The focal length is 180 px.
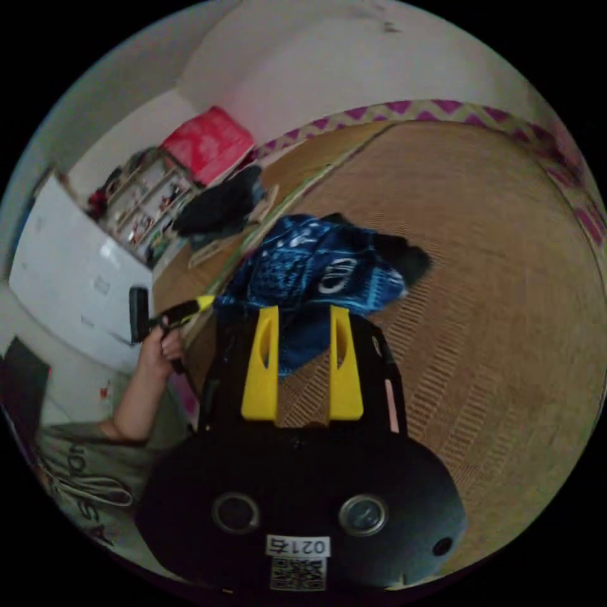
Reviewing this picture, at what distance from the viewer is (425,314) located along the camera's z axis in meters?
0.215

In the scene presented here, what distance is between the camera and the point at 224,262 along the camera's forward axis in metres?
0.577

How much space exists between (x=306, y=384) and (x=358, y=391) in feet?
0.670

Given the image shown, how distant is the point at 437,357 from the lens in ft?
0.599

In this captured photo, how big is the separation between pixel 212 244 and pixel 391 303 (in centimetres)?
68.3

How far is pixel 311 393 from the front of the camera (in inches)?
9.61

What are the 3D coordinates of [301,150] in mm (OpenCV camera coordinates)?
(-41, -1295, 1137)

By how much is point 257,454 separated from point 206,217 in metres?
0.727

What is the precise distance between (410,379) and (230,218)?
639 mm

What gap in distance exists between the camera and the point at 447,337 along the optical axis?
18.6cm

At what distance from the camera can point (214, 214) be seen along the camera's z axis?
1.772 feet

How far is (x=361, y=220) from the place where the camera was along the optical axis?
0.372m

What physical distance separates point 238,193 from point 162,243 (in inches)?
87.28

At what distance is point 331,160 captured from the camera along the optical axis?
0.692m

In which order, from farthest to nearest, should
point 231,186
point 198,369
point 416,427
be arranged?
point 231,186, point 198,369, point 416,427

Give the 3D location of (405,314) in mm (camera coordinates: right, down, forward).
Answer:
(139, 9, 229)

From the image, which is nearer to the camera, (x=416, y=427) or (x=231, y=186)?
(x=416, y=427)

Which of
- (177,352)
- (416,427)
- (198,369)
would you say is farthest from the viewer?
(198,369)

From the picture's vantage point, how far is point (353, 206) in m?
0.411

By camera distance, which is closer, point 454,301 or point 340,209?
point 454,301

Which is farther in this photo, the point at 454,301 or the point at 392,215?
the point at 392,215

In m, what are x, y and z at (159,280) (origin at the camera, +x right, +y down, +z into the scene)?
(-1.087, -0.207, 1.062)

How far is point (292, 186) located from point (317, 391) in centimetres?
78.4
